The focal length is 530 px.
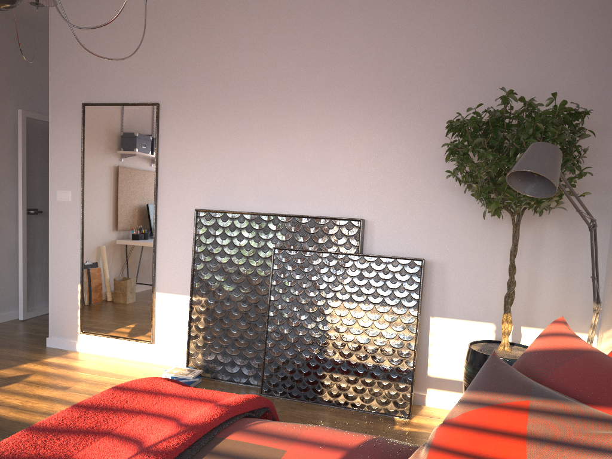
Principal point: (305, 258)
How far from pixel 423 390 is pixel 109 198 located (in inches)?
110

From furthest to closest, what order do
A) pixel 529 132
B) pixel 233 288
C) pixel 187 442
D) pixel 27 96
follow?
pixel 27 96
pixel 233 288
pixel 529 132
pixel 187 442

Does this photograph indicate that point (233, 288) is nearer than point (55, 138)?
Yes

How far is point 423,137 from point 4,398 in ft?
10.4

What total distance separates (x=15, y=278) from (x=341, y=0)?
4128mm

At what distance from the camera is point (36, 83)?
17.7ft

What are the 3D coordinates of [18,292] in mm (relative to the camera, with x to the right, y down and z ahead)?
(-2931, 346, 5390)

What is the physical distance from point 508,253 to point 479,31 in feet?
4.60

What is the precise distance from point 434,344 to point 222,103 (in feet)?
7.43

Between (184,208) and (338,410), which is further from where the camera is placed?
(184,208)

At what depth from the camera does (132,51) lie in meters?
4.02

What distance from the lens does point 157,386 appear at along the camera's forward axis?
202 centimetres

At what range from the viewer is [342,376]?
3.48 m

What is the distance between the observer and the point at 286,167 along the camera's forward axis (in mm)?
3741

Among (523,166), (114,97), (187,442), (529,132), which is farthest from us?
(114,97)

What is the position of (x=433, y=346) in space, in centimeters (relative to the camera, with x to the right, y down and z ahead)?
(85, 59, 355)

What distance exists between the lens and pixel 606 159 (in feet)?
10.4

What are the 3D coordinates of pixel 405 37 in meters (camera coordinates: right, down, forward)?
(0.64, -1.43, 3.43)

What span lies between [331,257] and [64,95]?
2.57 metres

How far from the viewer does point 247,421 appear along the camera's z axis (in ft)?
6.29

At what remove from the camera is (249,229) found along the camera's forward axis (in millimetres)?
3772

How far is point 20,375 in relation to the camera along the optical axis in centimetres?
378

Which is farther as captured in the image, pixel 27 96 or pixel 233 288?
pixel 27 96
